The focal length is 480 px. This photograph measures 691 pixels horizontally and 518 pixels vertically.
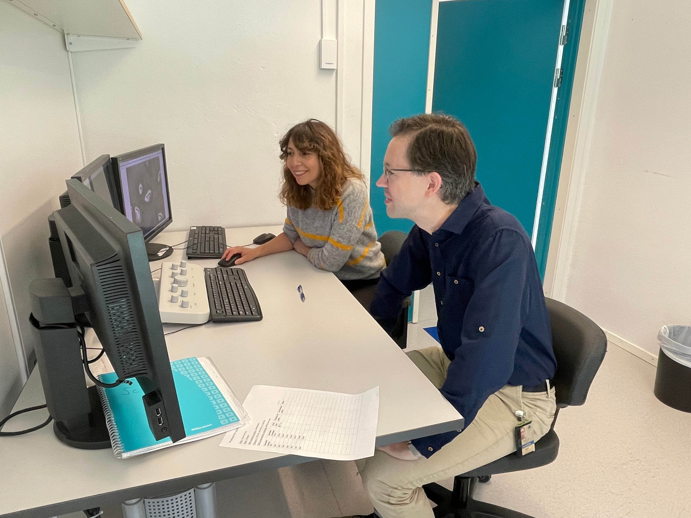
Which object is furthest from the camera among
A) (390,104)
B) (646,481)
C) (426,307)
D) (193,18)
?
(426,307)

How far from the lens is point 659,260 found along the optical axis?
2511 mm

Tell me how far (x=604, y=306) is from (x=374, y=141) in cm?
168

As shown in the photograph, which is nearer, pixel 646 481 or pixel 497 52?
pixel 646 481

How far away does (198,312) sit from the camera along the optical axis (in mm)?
1324

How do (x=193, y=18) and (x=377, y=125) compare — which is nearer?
(x=193, y=18)

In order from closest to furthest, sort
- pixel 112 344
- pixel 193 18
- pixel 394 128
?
pixel 112 344, pixel 394 128, pixel 193 18

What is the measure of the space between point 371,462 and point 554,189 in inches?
97.6

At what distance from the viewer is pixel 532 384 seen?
128 centimetres

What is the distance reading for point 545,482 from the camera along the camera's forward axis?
180 centimetres

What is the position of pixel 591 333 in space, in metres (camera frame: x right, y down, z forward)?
(0.62, 0.19, 1.22)

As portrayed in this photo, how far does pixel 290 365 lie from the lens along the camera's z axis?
3.72 feet

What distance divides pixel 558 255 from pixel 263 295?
88.7 inches

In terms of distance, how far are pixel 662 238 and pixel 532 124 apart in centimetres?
103

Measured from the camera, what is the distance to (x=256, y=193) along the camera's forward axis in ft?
8.11

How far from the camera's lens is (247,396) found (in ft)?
3.31

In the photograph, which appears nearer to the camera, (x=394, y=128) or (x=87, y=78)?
(x=394, y=128)

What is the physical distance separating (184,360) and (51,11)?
1.21m

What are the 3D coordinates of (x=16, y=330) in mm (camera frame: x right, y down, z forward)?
(-784, 171, 1150)

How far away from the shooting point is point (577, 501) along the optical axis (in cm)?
171

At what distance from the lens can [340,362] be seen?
3.76 ft

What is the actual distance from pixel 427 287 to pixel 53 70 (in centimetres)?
239

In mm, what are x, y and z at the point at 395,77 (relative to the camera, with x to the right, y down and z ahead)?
(265, -964, 2564)
